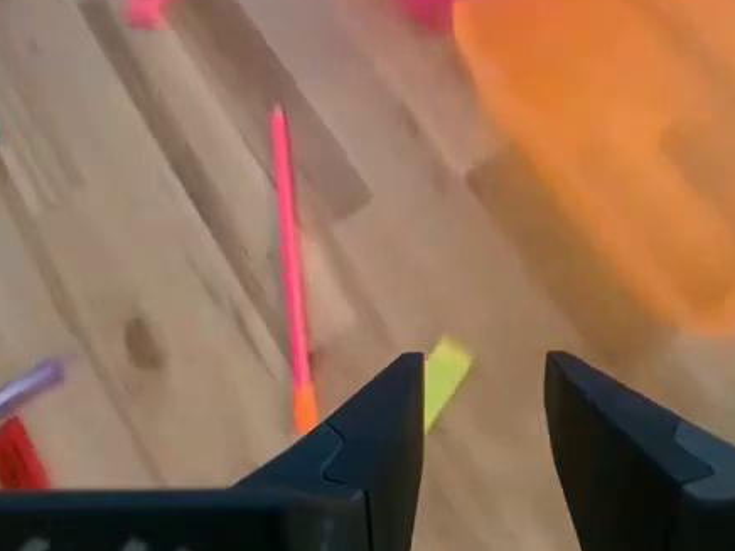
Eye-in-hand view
Seen from the camera, the point at column 464, row 388 lies at a depth of 27.0 cm.
In this image, the depth of the point at column 235, row 192 is roughly 32.2 cm.
The point at column 44, row 314 and the point at column 235, row 192 are 12.9 cm apart.
In this image, the depth of the point at column 0, row 71 is roughly 38.1 cm.
